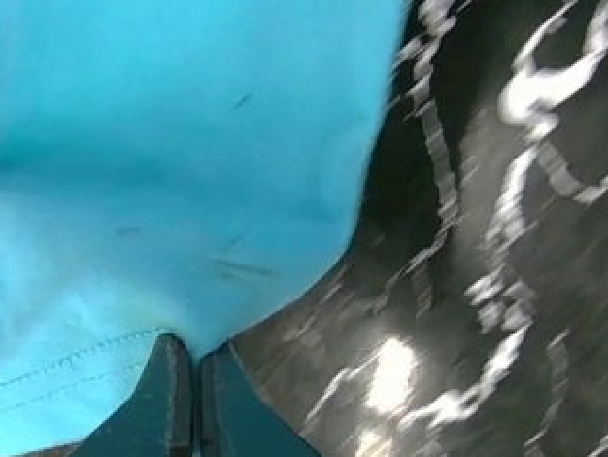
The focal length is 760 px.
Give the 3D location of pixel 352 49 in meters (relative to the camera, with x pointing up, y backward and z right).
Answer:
(0.052, -0.229, 0.014)

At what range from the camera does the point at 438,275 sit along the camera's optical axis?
242mm

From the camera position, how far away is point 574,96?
227mm

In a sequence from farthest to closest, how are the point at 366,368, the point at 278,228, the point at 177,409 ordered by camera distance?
the point at 366,368 > the point at 278,228 > the point at 177,409

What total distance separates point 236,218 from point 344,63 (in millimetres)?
56

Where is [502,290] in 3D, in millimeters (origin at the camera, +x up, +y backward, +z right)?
(-19, -240, 59)

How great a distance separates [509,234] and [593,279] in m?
0.027

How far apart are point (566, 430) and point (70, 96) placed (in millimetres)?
188

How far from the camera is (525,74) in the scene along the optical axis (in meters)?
0.228

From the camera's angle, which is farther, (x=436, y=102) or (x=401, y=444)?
(x=401, y=444)

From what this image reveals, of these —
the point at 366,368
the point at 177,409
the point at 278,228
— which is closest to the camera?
the point at 177,409

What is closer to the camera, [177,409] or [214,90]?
[177,409]

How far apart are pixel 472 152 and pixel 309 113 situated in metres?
0.049

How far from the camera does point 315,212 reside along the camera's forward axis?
9.24 inches

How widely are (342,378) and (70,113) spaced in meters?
0.124

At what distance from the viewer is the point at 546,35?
225 mm

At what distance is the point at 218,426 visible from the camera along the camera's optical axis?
97mm

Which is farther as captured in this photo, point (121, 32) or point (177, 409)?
point (121, 32)

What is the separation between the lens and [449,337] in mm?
244

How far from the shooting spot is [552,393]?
0.797 ft

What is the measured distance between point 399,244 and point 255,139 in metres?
0.055

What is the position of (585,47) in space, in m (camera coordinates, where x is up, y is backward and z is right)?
(0.050, -0.225, 0.078)

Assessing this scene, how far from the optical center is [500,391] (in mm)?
245
